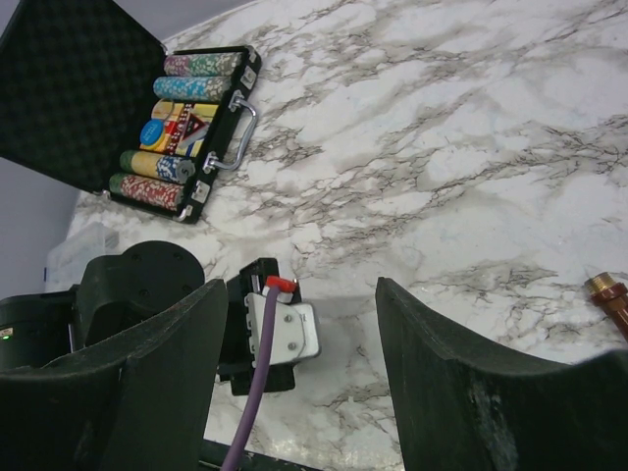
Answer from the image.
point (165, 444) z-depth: 8.9 centimeters
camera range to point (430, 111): 46.2 centimeters
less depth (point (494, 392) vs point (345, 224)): point (494, 392)
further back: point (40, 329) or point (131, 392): point (40, 329)
